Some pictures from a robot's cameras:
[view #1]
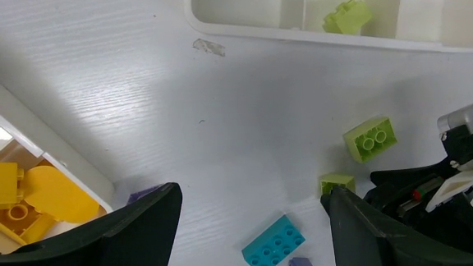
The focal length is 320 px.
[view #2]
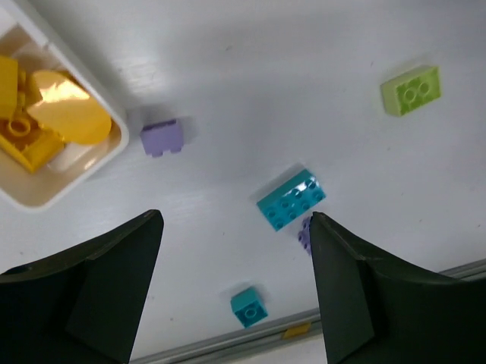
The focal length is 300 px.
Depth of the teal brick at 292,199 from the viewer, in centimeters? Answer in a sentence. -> From where the picture was taken, the teal brick at 292,199 is about 29.7 cm away.
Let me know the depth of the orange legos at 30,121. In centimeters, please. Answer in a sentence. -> Judging by eye, the orange legos at 30,121 is 22.1 cm from the camera.
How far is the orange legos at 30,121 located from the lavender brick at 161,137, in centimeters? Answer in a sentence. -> The real-world distance between the orange legos at 30,121 and the lavender brick at 161,137 is approximately 9.6 cm.
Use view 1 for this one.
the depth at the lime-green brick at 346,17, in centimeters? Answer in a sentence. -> The camera is separated from the lime-green brick at 346,17 by 29.1 cm.
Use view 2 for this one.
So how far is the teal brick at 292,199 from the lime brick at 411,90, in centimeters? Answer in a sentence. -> The actual distance between the teal brick at 292,199 and the lime brick at 411,90 is close to 15.4 cm.
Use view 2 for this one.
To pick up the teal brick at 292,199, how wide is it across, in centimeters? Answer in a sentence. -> The real width of the teal brick at 292,199 is roughly 3.6 cm.
